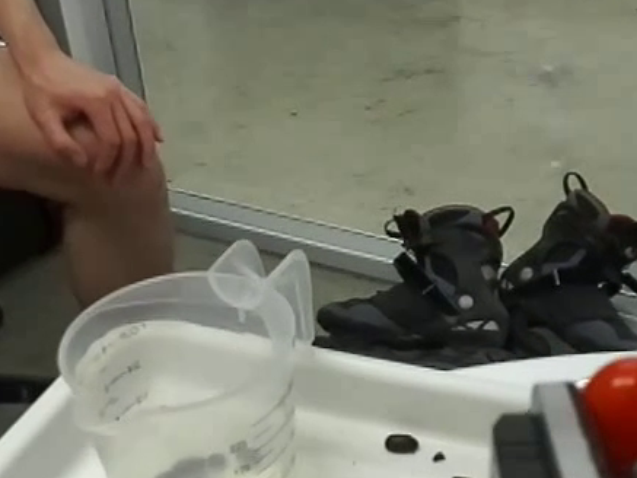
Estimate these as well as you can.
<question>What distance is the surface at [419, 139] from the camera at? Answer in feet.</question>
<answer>7.7</answer>
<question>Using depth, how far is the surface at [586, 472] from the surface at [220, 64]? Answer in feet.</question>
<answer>8.9</answer>
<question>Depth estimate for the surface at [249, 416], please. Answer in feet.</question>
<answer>1.2</answer>
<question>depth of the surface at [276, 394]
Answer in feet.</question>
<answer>1.2</answer>
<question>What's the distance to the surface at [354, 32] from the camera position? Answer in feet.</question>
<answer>9.6</answer>
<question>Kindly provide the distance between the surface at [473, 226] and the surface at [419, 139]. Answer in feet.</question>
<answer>2.5</answer>
